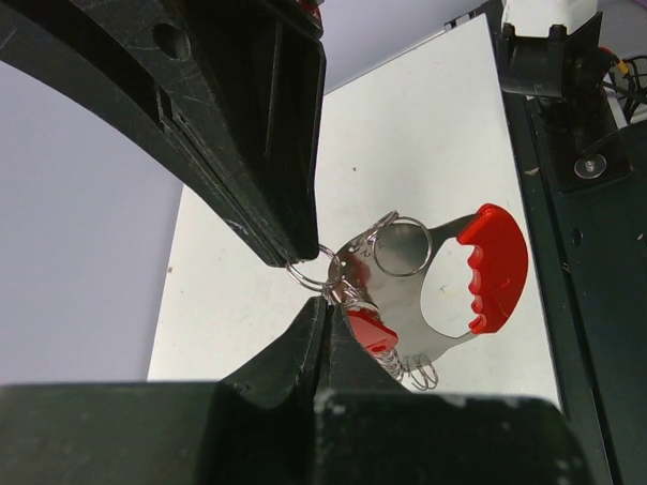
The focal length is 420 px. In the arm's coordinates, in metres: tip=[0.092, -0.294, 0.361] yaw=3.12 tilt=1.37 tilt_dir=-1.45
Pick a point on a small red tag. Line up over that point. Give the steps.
Small red tag: at (370, 330)
Where the gripper would land: (381, 335)
Gap right in the picture ≈ -0.001 m
Gap up in the picture ≈ 0.001 m
Picture right, in the arm's axes = (cos(yaw), sin(yaw)) = (cos(3.12), sin(3.12)) = (-1.000, 0.022)
Picture up, in the arm's axes = (-sin(yaw), cos(yaw)) = (-0.022, -1.000)
Move = gap right × picture right + gap up × picture up = -0.001 × (-1.000, 0.022) + 0.001 × (-0.022, -1.000) = (0.001, -0.001) m
New position = tip + move = (0.092, -0.294) + (0.001, -0.001) = (0.093, -0.295) m
Distance to move = √(0.001² + (-0.001)²) = 0.001 m
Lined up before moving (within 0.02 m)? 0.001 < 0.02, so yes
